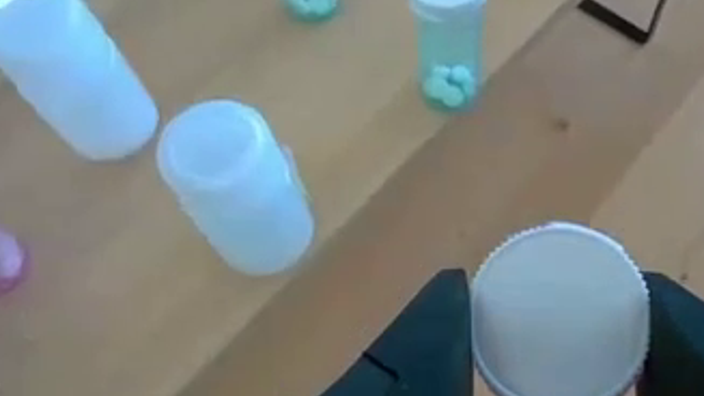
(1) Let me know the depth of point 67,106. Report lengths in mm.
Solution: 254 millimetres
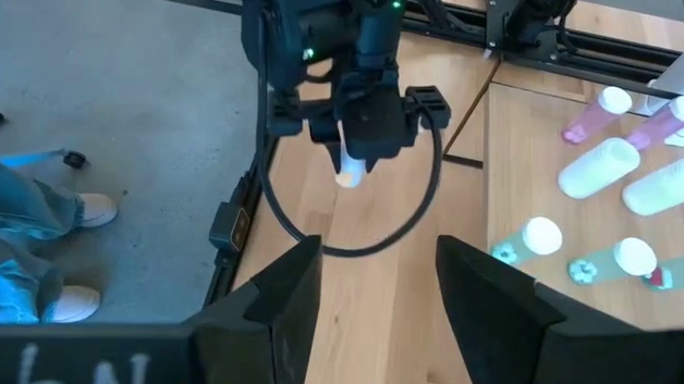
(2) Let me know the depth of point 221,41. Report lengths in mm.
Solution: 1591 millimetres
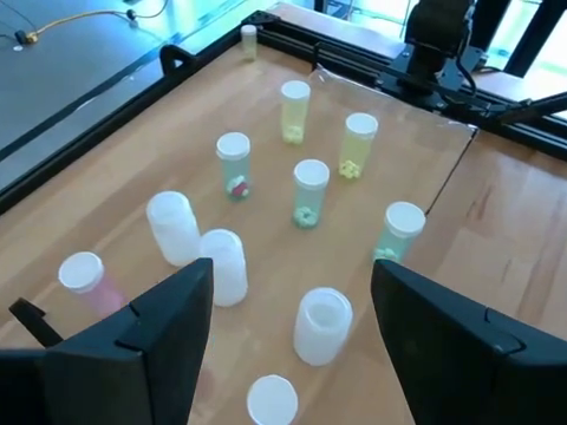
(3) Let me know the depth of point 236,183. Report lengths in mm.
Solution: 342 millimetres
